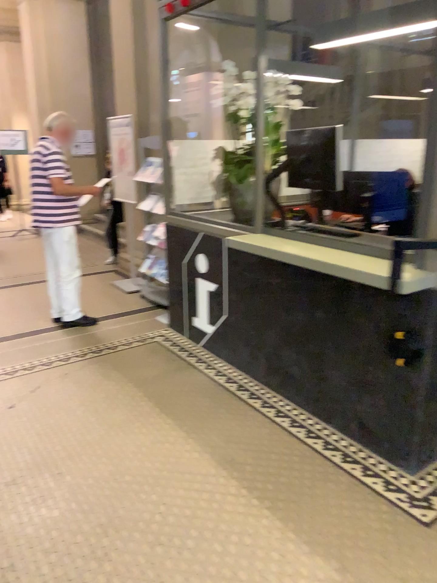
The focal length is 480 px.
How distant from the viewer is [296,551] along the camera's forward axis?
1867mm

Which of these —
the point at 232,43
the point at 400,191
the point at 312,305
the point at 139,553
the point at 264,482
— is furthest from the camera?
the point at 232,43

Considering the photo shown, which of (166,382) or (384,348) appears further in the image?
(166,382)

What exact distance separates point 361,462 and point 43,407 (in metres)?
1.86

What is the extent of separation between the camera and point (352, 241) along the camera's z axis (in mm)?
2568

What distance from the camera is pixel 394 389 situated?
231cm

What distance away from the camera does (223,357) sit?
3.52 meters

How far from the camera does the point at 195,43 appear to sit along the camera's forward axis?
14.4 ft

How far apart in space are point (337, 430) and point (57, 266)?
2.75 meters

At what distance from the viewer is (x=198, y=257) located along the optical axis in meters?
3.64

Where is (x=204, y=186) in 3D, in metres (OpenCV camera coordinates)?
(-0.12, -0.84, 3.93)

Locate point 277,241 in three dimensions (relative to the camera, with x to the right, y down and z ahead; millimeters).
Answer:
(319, -265, 2652)

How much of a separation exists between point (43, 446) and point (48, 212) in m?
2.07

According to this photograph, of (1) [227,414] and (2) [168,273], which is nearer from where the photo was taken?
(1) [227,414]

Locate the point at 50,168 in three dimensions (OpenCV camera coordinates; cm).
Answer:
(-135, -97, 387)

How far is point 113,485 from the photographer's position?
7.37ft

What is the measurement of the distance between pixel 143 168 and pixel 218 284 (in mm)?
1877

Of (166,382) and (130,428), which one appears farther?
(166,382)

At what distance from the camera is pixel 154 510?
2088mm

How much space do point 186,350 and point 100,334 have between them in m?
0.83

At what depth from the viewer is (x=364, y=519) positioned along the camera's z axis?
2020mm

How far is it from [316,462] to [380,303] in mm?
842

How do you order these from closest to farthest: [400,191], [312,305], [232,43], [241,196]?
[312,305], [241,196], [400,191], [232,43]
